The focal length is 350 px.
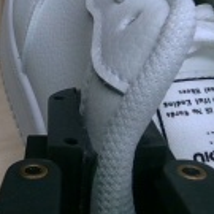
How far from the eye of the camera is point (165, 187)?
72 millimetres

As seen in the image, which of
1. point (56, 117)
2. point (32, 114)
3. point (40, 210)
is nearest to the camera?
point (40, 210)

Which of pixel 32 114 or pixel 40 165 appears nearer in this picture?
pixel 40 165

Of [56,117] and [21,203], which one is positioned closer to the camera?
[21,203]

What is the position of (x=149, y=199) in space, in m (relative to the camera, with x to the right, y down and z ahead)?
(0.010, 0.022, 0.083)

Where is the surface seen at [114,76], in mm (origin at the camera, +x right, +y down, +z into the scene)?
(2, -8, 91)

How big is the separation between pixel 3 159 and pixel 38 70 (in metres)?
0.135

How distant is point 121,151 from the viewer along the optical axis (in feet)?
0.266

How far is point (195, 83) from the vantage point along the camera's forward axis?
0.381 feet

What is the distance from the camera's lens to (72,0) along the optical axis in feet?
0.446

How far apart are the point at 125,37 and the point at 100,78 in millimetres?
14

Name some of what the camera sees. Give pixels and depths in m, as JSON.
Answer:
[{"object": "tongue label", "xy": [213, 133], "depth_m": 0.106}]

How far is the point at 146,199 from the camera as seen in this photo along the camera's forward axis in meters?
0.083

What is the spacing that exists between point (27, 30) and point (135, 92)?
0.082 m

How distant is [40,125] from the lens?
0.131 m

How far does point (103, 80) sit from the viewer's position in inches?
3.64

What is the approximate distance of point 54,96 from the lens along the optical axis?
0.106 meters
